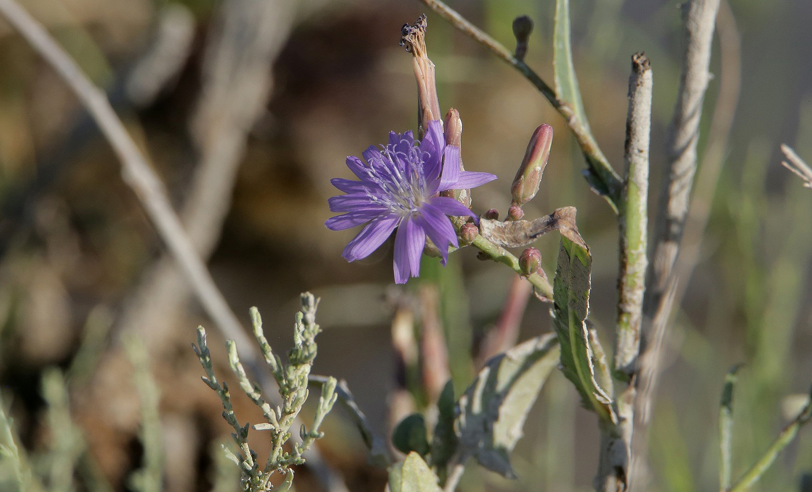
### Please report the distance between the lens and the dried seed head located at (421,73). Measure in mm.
Approx. 206 millimeters.

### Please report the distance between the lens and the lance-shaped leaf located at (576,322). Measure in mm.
Approx. 192 millimeters.

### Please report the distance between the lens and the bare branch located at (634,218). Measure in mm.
Approx. 201 millimeters.

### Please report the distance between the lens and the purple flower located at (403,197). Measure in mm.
Approx. 207 millimeters.

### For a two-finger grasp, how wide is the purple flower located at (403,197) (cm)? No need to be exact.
Approx. 3 centimeters.

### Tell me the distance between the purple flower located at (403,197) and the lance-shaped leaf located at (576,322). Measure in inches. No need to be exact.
Approx. 2 inches.

